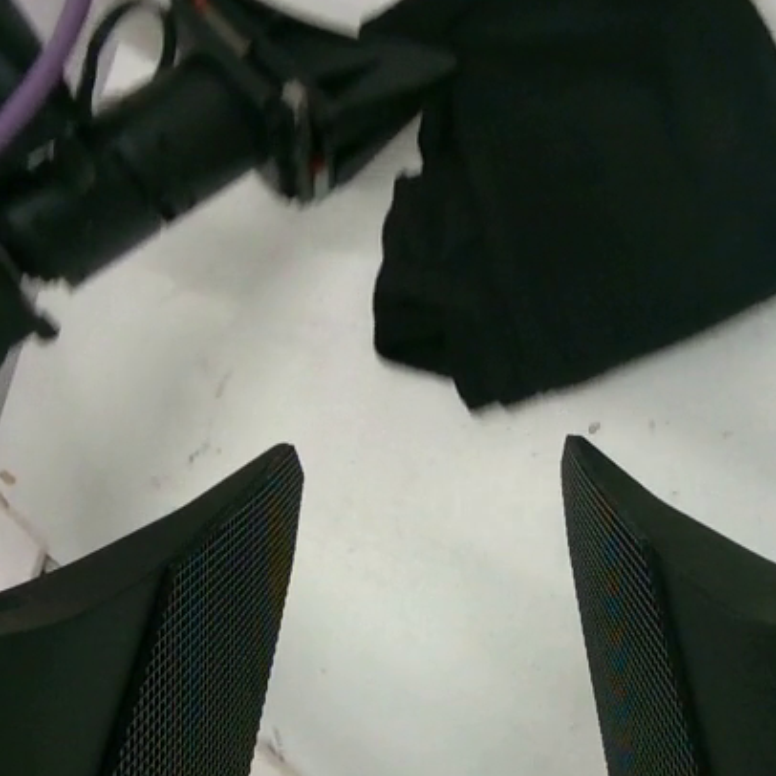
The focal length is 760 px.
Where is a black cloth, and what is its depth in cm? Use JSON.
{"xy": [627, 182], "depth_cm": 31.5}
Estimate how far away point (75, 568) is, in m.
0.089
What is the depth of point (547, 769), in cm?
29.0
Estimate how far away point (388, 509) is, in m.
0.363
